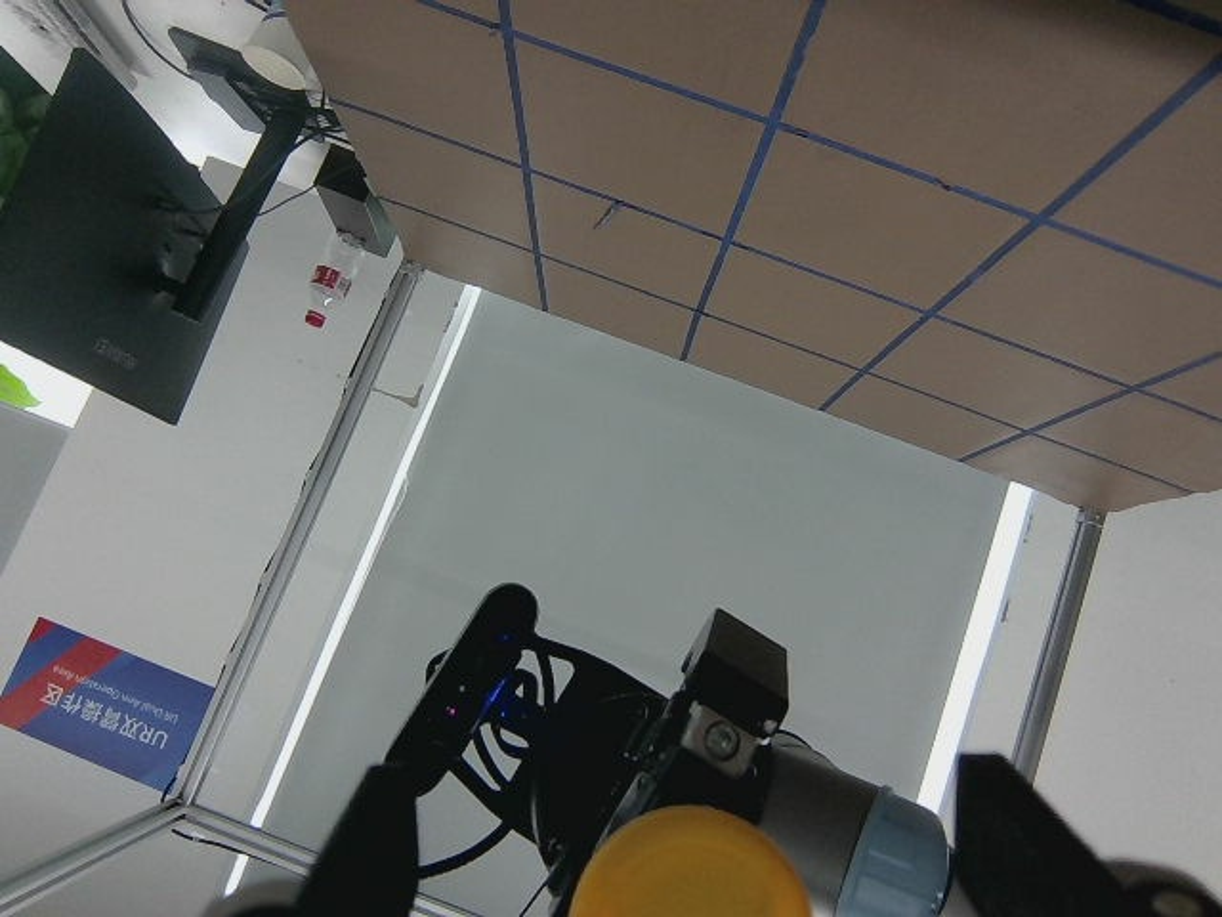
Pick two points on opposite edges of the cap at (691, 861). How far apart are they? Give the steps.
Physical size ≈ 3.5 cm
Edge pixels: (590, 861), (787, 861)
Apparent size = 787 − 590 = 197 px
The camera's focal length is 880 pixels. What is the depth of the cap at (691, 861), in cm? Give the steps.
Depth = focal length × physical size ÷ apparent size = 880 × 3.5 ÷ 197 = 15.6 cm
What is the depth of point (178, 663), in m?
2.393
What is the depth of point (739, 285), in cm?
109.5
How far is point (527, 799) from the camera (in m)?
0.333
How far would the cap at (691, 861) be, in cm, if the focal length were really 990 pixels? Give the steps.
Depth = focal length × physical size ÷ apparent size = 990 × 3.5 ÷ 197 = 17.6 cm
